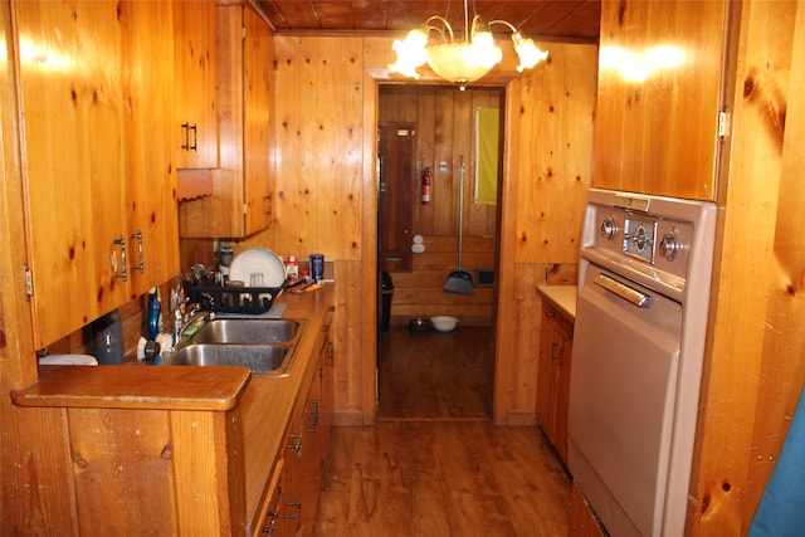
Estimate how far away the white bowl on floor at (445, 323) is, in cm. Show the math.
Edge pixels: (430, 321), (458, 321)
Physical size ≈ 27.2 cm
Apparent size = 458 - 430 = 28 px
Focal length ≈ 660 px
Depth = focal length · physical size / apparent size = 660 · 27.2 / 28 = 641.1 cm
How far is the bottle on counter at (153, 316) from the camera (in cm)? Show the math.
Edge pixels: (154, 288), (153, 340)
Physical size ≈ 19.9 cm
Apparent size = √((154 - 153)² + (340 - 288)²) = 52 px
Depth = focal length · physical size / apparent size = 660 · 19.9 / 52 = 252.6 cm
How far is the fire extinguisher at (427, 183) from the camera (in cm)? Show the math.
Edge pixels: (426, 167), (426, 204)
Physical size ≈ 39.3 cm
Apparent size = 204 - 167 = 37 px
Depth = focal length · physical size / apparent size = 660 · 39.3 / 37 = 701.0 cm
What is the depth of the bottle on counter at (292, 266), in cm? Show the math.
Edge pixels: (292, 255), (292, 279)
Physical size ≈ 14.0 cm
Apparent size = 279 - 255 = 24 px
Depth = focal length · physical size / apparent size = 660 · 14.0 / 24 = 385.0 cm
